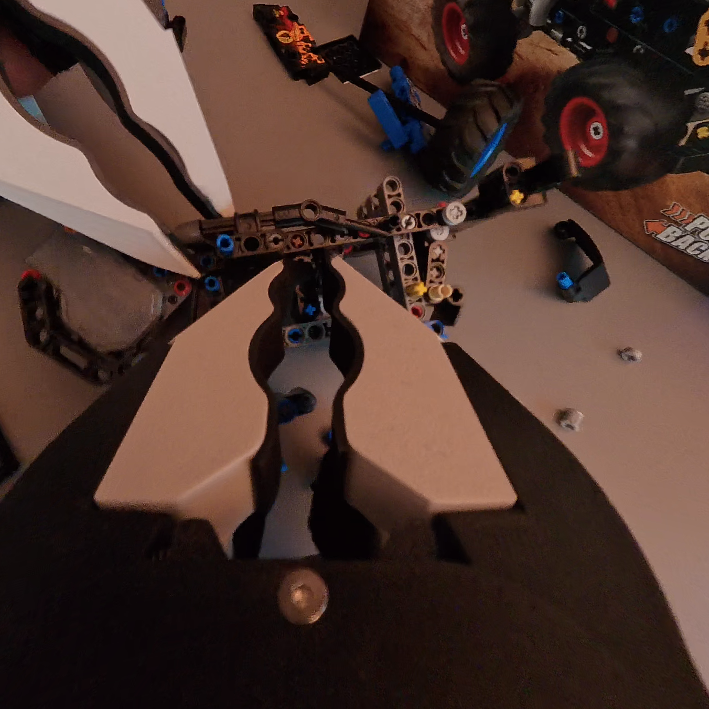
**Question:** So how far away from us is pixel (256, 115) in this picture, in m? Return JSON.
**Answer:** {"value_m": 0.222}

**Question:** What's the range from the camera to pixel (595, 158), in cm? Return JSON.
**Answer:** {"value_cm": 23.2}

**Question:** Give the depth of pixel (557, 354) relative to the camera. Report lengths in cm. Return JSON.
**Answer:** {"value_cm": 22.3}

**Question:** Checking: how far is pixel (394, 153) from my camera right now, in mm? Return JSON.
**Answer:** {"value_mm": 238}

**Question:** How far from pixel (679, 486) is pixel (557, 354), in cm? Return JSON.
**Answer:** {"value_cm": 7.4}

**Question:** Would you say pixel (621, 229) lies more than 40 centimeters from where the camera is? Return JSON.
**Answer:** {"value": false}

